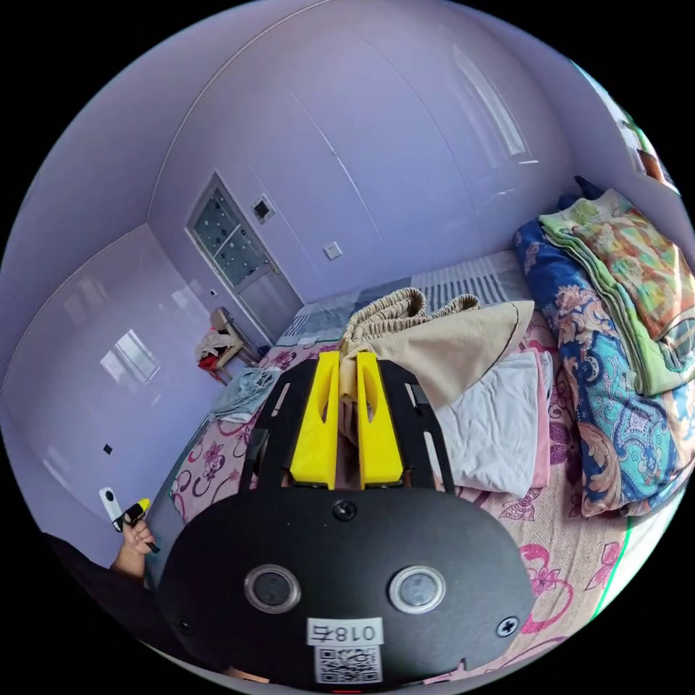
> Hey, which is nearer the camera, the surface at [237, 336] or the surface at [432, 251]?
The surface at [432, 251].
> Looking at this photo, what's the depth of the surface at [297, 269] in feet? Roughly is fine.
Around 5 ft.
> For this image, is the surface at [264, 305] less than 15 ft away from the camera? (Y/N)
Y.
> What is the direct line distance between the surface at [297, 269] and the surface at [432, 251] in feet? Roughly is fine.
Around 3 ft.
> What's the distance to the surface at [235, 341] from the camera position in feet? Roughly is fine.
Around 7 ft.
